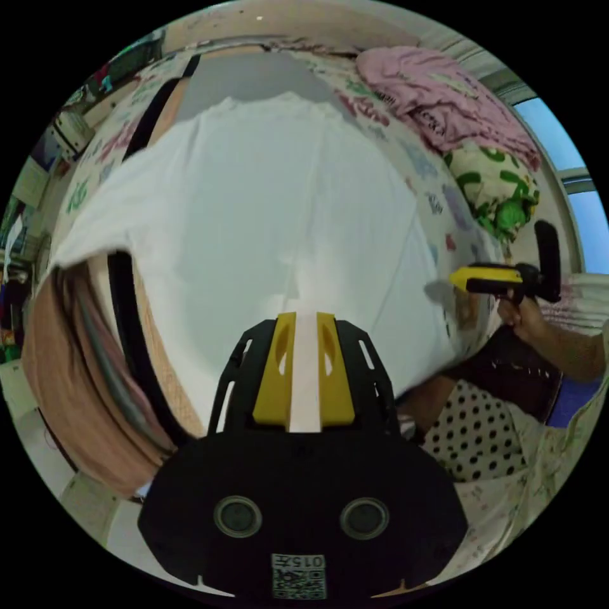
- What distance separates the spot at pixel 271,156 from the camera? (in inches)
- 11.8 in or so.
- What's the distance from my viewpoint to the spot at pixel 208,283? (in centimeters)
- The camera is 28.3 cm from the spot at pixel 208,283.
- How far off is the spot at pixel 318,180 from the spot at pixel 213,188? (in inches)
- About 8.7 in, straight-line.
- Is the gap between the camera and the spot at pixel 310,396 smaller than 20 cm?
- Nope
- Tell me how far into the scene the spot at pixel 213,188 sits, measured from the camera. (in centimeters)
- It's about 27.5 cm away.
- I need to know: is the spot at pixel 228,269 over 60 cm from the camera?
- Nope
